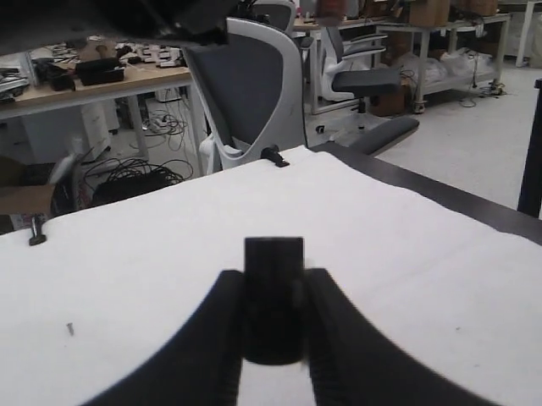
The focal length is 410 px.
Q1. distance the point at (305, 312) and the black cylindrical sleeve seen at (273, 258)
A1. 1.6 cm

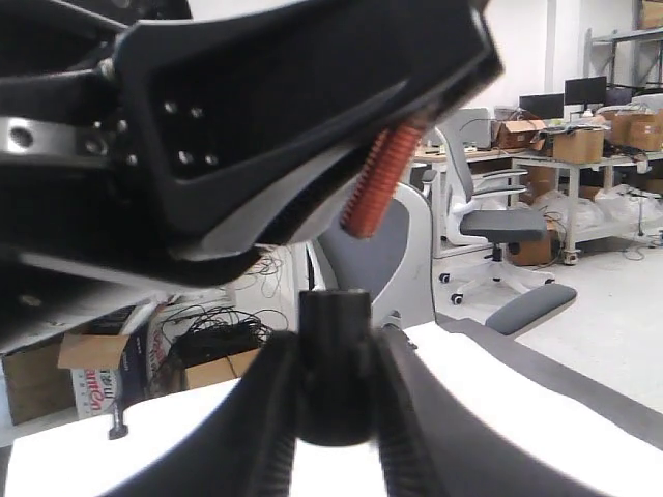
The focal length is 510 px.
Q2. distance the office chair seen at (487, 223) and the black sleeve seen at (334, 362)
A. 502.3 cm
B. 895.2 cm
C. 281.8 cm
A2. C. 281.8 cm

